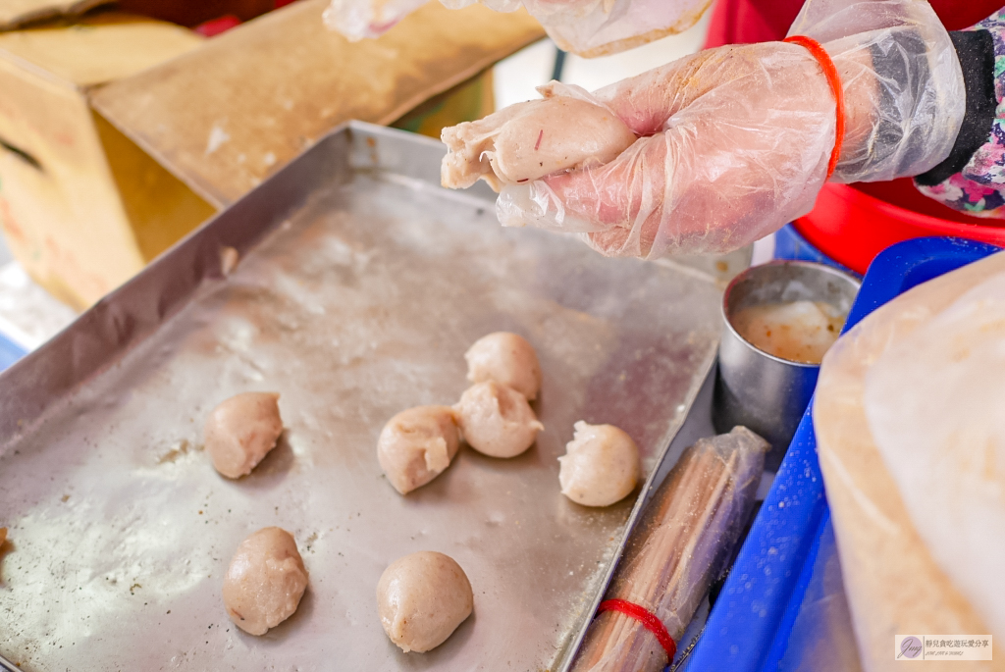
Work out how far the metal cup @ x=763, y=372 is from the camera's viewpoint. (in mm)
405 mm.
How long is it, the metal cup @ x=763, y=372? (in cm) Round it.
11 cm.
